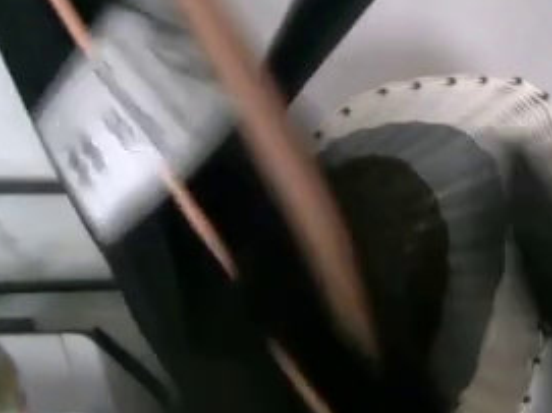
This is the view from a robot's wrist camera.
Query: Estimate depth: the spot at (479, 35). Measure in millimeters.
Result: 1151mm.
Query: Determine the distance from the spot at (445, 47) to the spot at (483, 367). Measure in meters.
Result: 0.635m.
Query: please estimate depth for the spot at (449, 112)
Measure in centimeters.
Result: 73.5cm.
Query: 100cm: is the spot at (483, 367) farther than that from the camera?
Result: No.
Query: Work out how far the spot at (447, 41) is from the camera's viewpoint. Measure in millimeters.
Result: 1145mm.
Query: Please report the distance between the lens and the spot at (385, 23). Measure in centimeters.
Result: 113.9cm.
